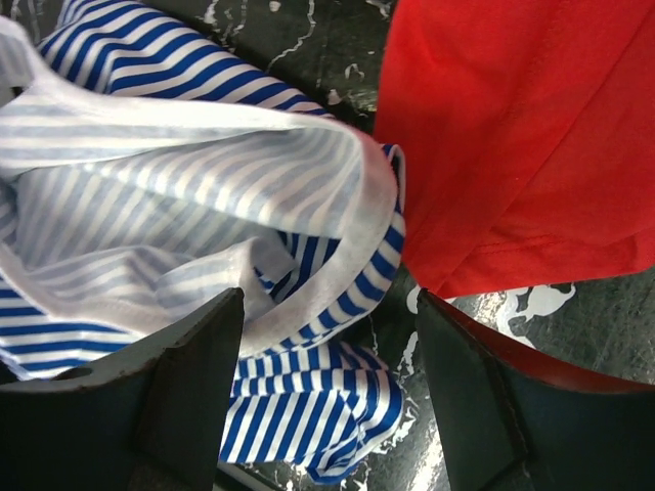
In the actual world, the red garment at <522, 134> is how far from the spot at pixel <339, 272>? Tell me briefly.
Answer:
Around 0.078 m, point to point.
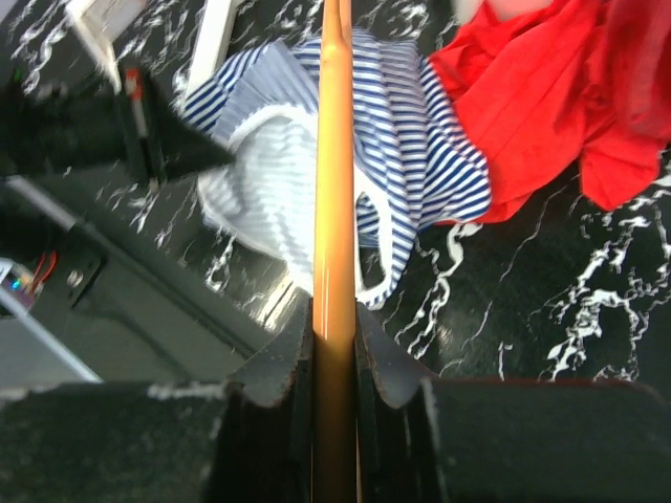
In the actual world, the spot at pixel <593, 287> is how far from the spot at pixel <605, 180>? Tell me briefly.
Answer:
Around 0.101 m, point to point.
